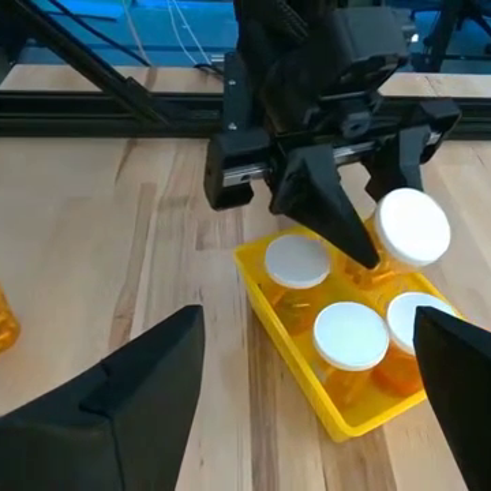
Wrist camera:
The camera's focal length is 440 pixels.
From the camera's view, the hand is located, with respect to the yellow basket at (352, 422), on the left.
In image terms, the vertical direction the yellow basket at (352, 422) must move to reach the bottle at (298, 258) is up.
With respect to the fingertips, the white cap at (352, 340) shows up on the right side of the frame.
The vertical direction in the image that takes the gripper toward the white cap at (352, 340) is down.
